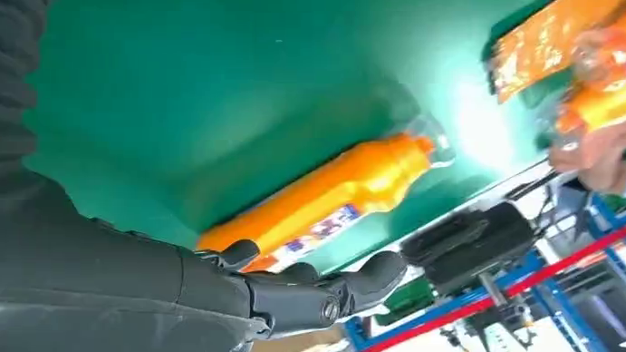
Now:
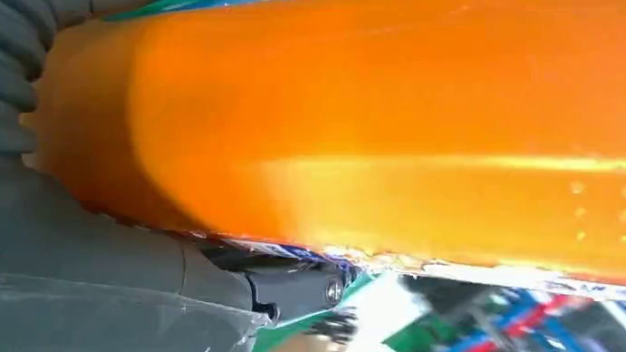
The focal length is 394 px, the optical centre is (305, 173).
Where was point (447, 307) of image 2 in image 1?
[442, 278]
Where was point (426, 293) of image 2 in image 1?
[421, 266]
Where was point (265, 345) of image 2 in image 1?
hidden
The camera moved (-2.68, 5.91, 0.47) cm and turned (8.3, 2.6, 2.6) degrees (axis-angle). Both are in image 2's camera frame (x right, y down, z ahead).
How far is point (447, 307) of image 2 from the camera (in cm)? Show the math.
Same point in image 1: (442, 278)
Lens distortion: small
Corrected for the turn = (442, 278) rotated by (-8.3, -2.6, -2.6) degrees = (435, 334)
Disparity in y = 334 - 307 = 27 px
Pixels from centre = 334 - 173 = 161 px
Depth = (focal length * move down - pixels from centre * move ahead) / disparity = (394 * 5.91 - 161 * 0.47) / 27 = (2328.54 - 75.67) / 27 = 2252.87 / 27 = 83.4 cm
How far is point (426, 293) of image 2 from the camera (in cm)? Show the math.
Same point in image 1: (421, 266)
Lens distortion: small
Corrected for the turn = (421, 266) rotated by (-8.3, -2.6, -2.6) degrees = (412, 322)
Disparity in y = 322 - 293 = 29 px
Pixels from centre = 322 - 173 = 149 px
Depth = (focal length * move down - pixels from centre * move ahead) / disparity = (394 * 5.91 - 149 * 0.47) / 29 = (2328.54 - 70.03) / 29 = 2258.51 / 29 = 77.9 cm
